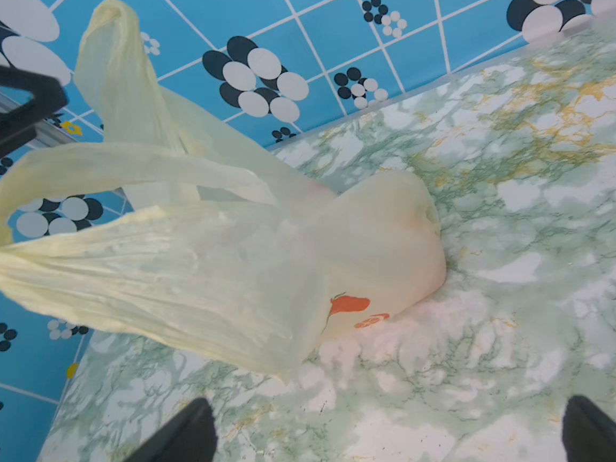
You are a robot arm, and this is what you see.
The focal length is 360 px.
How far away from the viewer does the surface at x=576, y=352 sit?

27.3 centimeters

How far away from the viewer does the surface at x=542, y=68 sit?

42.1 centimeters

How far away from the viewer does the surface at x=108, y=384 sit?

64.2 centimeters

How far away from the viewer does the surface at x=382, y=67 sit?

57.0 centimeters

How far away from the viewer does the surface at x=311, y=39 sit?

56.0 centimeters

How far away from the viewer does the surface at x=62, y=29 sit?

63.3 centimeters

